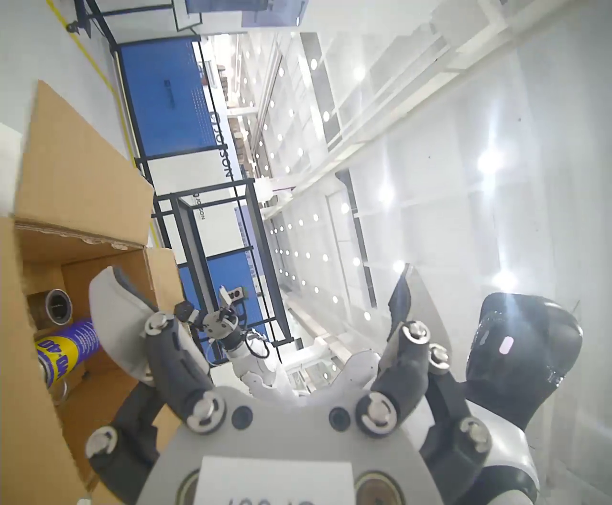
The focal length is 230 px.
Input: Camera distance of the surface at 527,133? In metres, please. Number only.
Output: 2.513
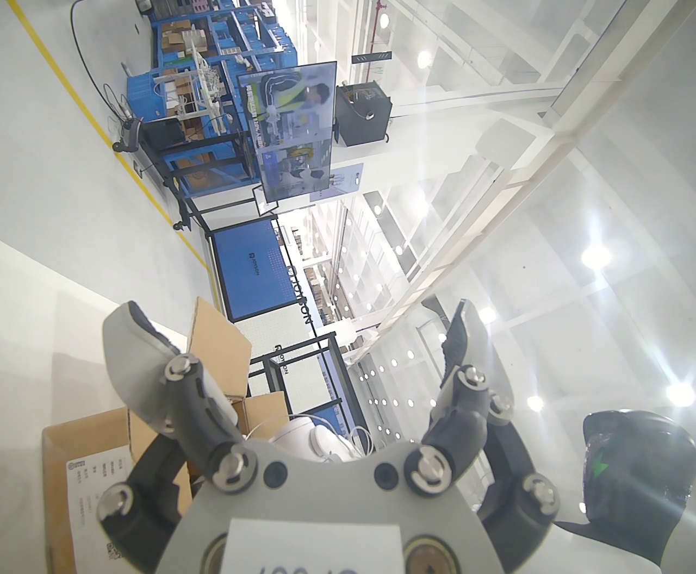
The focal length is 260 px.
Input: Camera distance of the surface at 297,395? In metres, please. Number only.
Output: 3.142
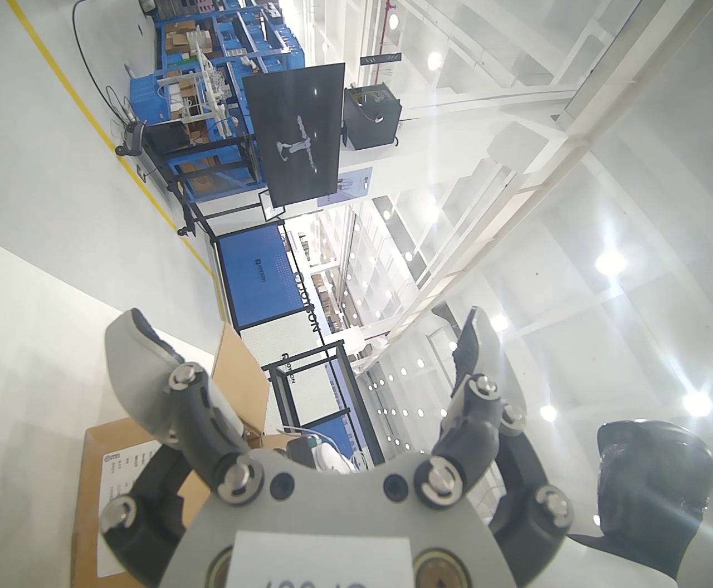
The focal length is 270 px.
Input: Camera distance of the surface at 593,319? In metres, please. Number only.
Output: 3.514
